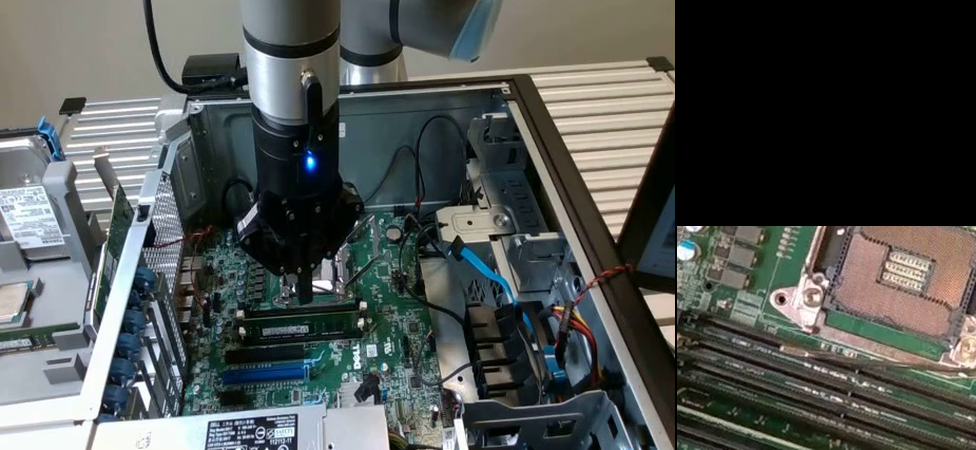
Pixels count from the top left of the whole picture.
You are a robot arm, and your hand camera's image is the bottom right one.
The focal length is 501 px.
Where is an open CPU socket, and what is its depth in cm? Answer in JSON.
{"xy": [909, 265], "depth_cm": 21.6}
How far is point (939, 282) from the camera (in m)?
0.214
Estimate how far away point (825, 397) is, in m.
0.219
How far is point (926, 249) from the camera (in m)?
0.213
